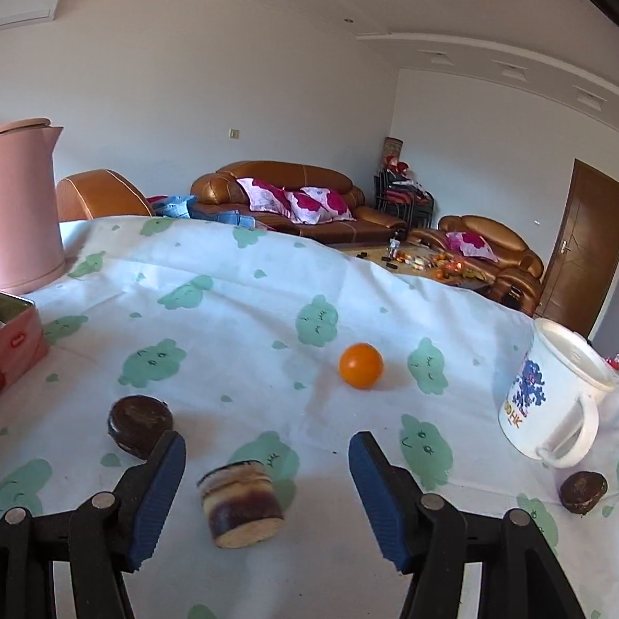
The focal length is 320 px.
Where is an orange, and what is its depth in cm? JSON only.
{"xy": [361, 366], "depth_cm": 24.3}
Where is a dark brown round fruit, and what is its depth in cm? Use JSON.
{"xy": [140, 425], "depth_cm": 17.2}
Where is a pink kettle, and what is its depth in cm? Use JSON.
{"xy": [11, 208], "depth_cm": 27.1}
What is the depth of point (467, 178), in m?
3.00
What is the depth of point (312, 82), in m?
2.48
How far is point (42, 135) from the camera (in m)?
0.25
